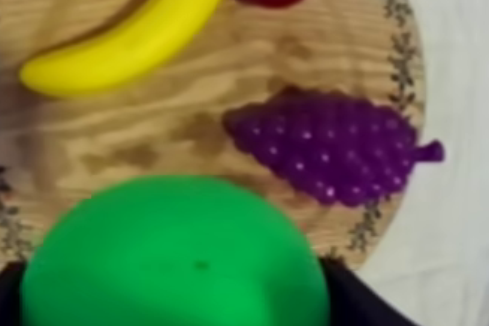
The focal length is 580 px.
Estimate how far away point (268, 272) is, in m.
0.112
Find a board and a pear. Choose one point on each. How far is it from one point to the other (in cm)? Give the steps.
Board: at (108, 142), depth ≈ 35.3 cm
Pear: at (177, 302), depth ≈ 10.6 cm
Gap across the image ≈ 5.5 cm
Depth gap = 35.3 − 10.6 = 24.7 cm
Straight-line distance = √(gap across the image² + depth gap²) = √(5.5² + 24.7²) = 25.3 cm
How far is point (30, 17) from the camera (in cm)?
31.6
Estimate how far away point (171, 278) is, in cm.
10.8
